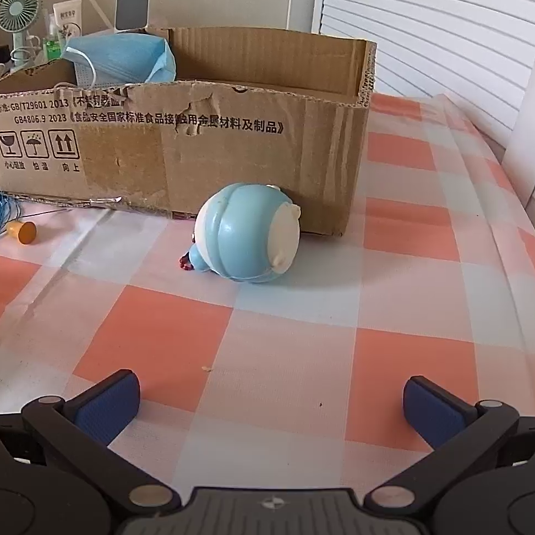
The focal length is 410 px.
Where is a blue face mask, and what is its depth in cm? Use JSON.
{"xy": [122, 59], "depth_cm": 30.3}
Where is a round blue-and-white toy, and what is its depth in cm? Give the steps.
Position in the image: (249, 241)
Endpoints: (196, 219), (298, 244)
Apparent span = sqrt((298 - 196)**2 + (244 - 219)**2) = 105 px
Actual span ~ 4.7 cm
Distance = focal length * actual span / apparent span = 410 * 4.7 / 105 = 18.4 cm
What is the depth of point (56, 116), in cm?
19.3
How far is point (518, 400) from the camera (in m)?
0.15
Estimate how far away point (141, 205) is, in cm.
22.6
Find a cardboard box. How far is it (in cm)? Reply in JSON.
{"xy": [177, 147], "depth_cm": 19.5}
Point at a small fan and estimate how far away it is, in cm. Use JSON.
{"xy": [17, 15], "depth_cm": 56.8}
